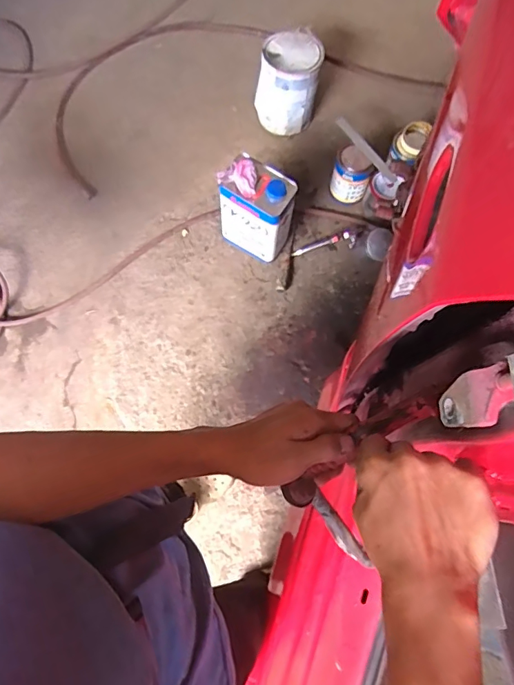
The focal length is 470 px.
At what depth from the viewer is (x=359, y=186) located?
1437 millimetres

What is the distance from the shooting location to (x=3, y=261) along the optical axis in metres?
1.399

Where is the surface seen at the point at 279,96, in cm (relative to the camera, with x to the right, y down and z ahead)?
(6.7, -72.4, 147.8)

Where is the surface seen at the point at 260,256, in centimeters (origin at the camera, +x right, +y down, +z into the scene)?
(0.9, -24.2, 139.2)

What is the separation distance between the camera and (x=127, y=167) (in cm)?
156.5

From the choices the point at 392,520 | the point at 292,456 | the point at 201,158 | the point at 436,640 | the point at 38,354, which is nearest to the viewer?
the point at 436,640

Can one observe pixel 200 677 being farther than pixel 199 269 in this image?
No

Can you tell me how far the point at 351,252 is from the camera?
1.414 metres

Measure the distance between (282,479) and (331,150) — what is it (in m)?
1.397

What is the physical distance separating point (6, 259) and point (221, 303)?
648 millimetres

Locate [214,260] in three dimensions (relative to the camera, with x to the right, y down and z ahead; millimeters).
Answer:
(-129, -241, 1440)

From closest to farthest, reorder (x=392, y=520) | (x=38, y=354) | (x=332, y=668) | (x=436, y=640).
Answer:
1. (x=436, y=640)
2. (x=392, y=520)
3. (x=332, y=668)
4. (x=38, y=354)

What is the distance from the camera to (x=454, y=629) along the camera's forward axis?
0.756 ft

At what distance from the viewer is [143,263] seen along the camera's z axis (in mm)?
1433

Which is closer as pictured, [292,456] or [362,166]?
[292,456]

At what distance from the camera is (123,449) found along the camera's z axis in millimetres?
343

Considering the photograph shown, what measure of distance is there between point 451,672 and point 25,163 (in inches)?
66.41

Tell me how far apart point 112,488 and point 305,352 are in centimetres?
106.9

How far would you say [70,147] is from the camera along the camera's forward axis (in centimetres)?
155.8

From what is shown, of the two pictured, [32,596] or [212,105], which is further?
[212,105]

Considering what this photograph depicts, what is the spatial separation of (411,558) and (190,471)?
0.553 feet

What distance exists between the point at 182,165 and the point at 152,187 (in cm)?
12.3

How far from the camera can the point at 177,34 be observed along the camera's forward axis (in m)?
1.747
